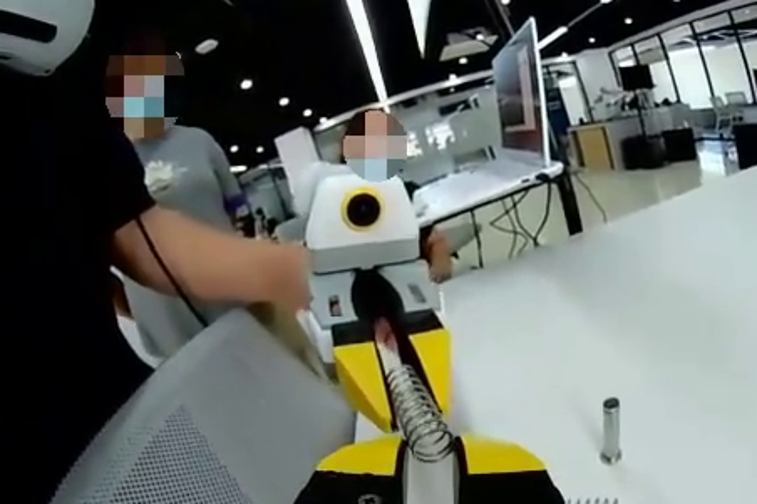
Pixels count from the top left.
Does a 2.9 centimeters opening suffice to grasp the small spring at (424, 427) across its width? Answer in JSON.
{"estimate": true}
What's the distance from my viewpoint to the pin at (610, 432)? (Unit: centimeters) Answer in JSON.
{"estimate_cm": 18.9}
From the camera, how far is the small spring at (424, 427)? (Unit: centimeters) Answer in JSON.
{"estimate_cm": 12.1}
